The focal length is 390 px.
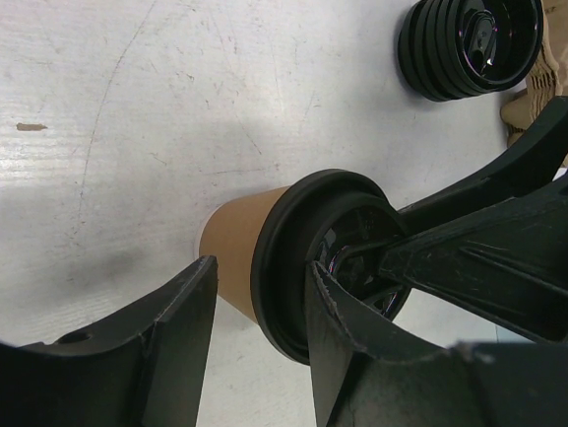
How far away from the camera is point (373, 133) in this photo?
32.9 centimetres

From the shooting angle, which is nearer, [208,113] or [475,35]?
[208,113]

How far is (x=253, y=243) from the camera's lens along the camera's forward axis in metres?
0.16

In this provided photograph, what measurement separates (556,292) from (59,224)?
0.736 feet

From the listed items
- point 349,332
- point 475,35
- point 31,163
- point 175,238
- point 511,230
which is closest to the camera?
point 349,332

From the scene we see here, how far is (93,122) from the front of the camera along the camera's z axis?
199mm

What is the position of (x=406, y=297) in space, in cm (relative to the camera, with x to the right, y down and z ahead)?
(5.9, 4.1, 18.8)

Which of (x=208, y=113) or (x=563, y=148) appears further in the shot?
(x=208, y=113)

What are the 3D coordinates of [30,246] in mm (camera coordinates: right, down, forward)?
(-124, 16, 184)

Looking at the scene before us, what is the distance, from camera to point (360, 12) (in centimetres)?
31.4

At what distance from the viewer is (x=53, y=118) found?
7.41 inches

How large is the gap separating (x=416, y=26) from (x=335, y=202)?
0.23 m

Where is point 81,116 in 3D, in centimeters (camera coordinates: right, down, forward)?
(-10.4, -5.0, 19.6)

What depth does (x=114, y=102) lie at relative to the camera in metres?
0.20

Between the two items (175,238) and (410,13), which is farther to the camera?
(410,13)

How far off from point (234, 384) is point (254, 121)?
0.18m

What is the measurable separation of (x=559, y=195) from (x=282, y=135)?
17.0cm

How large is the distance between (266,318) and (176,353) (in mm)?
65

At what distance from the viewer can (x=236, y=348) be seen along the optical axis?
0.26 meters

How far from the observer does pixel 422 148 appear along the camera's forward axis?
14.60 inches

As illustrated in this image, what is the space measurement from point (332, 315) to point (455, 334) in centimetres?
38.8

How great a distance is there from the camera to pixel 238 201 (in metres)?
0.22

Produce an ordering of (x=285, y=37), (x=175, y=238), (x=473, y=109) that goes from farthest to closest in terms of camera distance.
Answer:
(x=473, y=109) > (x=285, y=37) > (x=175, y=238)
